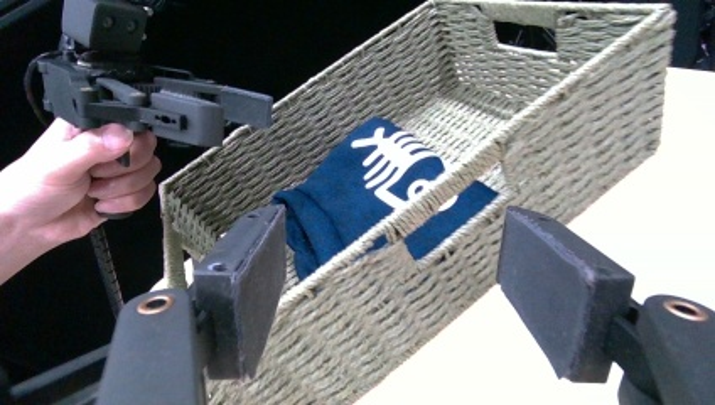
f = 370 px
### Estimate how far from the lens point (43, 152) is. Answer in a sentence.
The range from the camera to point (43, 152) is 10.4 in.

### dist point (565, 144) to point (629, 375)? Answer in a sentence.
The real-world distance between point (565, 144) and point (629, 375) is approximately 8.6 in.

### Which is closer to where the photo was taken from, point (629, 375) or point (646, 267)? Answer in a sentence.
Of point (629, 375) and point (646, 267), the camera is closer to point (629, 375).

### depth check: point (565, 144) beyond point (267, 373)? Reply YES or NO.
YES.

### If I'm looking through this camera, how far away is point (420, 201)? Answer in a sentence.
The z-distance from the camera to point (420, 201) is 8.3 in.

